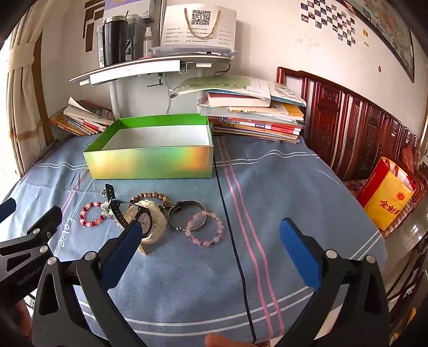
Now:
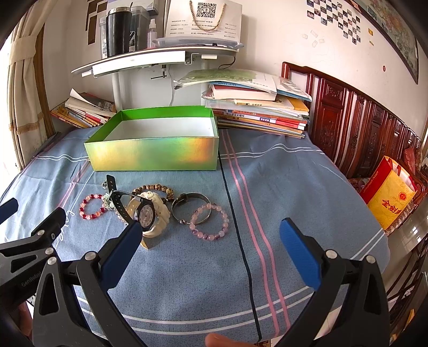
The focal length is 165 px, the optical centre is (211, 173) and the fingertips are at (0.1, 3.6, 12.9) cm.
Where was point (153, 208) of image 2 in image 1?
[150, 216]
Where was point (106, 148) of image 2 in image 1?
[104, 157]
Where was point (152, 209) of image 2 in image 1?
[149, 217]
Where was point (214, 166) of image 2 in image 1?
[209, 174]
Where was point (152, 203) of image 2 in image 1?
[149, 211]
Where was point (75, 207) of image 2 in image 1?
[75, 215]
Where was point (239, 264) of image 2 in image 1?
[233, 269]
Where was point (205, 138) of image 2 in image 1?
[200, 147]
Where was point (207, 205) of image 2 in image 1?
[203, 212]
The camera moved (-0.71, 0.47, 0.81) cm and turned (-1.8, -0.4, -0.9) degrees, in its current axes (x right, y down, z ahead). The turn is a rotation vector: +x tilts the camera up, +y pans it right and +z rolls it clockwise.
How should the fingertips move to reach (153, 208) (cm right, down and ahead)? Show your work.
Same point in image 1: (150, 216)
Lens distortion: small
Corrected for the turn = (150, 216) rotated by (1.8, 0.4, 0.9) degrees = (151, 209)
Shift in x = 151 − 153 = -2 px, too small to triangulate
Estimated depth ≈ 19.1 cm
Right of the camera ≈ -7.2 cm
Down from the camera ≈ 4.3 cm
Offset = (right, down, depth) − fingertips = (-7.2, 4.3, 19.1) − (0.1, 3.6, 12.9) = (-7.3, 0.7, 6.2) cm
Between the fingers? no
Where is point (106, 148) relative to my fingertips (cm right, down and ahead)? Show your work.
Same point in image 1: (104, 157)
Lens distortion: too large to triangulate
Estimated depth ≈ 26.8 cm
Right of the camera ≈ -20.2 cm
Down from the camera ≈ -4.9 cm
Offset = (right, down, depth) − fingertips = (-20.2, -4.9, 26.8) − (0.1, 3.6, 12.9) = (-20.3, -8.5, 13.9) cm
Between the fingers? no
